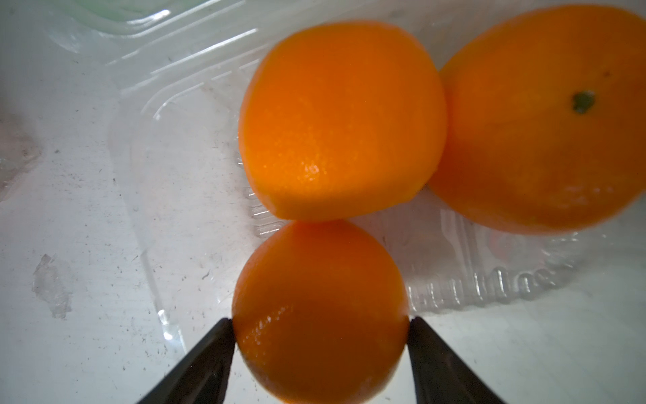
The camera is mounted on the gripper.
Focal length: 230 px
Operator question: how far should I jog the arm left/right and up/down to center on the glossy bright-orange orange at (319, 310)? Reply in plain English.
0.1 cm left and 2.1 cm up in the gripper's own frame.
Relative to the gripper's current aim, how far over and up or down is the container at (180, 54)? Tell me briefly.
It needs 9.1 cm left and 10.1 cm up.
How far past the fingertips, in the pointing direction, is the container at (180, 54)? Tell me briefly.
10.3 cm ahead.
